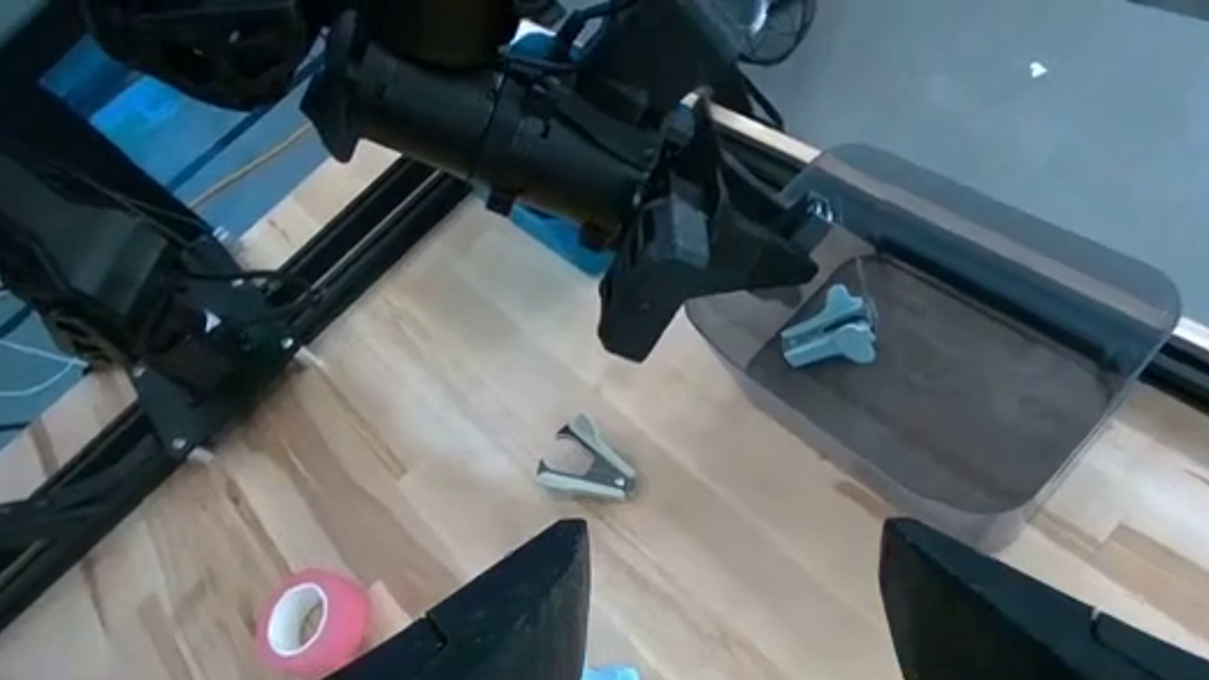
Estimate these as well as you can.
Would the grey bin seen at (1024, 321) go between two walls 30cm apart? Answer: Yes
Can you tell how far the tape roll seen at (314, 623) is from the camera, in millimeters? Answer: 463mm
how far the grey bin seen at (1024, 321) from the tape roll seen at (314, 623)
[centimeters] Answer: 45.3cm
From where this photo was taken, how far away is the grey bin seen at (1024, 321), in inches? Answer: 16.2in
